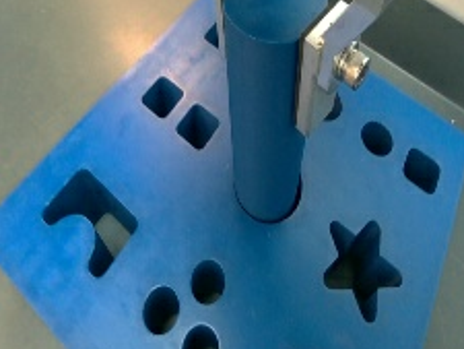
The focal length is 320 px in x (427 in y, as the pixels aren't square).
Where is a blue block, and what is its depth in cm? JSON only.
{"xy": [337, 294], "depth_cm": 17.7}
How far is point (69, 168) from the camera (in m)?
0.197
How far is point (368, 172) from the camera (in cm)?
21.2
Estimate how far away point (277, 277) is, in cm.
17.8
